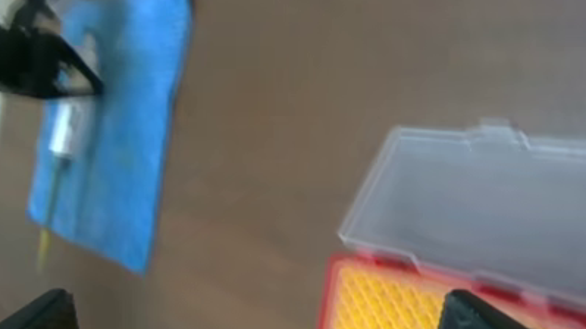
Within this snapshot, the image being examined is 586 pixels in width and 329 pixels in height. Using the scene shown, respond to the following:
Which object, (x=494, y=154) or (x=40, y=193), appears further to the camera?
(x=40, y=193)

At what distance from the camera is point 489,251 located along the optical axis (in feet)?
0.902

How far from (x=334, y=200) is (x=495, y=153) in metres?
0.112

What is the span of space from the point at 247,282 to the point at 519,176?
21.6 cm

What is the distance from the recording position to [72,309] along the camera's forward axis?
0.097m

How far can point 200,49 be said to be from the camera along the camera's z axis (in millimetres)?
457

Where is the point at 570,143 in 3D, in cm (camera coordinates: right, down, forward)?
(14.1, -1.1, 25.5)

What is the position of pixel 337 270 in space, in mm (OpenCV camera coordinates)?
(23, 58, 267)

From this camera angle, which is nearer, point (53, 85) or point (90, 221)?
point (53, 85)

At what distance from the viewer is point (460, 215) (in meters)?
0.286

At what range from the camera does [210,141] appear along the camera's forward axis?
1.423 feet

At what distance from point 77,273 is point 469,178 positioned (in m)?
0.467

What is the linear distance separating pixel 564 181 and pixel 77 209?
516mm

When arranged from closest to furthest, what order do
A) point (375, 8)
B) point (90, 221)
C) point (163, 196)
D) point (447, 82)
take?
1. point (447, 82)
2. point (375, 8)
3. point (163, 196)
4. point (90, 221)

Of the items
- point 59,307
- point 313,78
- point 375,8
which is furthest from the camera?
point 313,78

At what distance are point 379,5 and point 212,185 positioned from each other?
0.205m

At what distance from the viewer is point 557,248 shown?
25.5cm

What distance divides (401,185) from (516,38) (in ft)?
0.352

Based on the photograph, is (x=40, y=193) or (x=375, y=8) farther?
(x=40, y=193)

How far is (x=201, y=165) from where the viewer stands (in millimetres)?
437

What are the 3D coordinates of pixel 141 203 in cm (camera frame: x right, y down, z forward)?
(-15.6, 4.0, 48.7)

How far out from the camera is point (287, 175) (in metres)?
0.373

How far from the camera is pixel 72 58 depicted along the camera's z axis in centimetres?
49.9
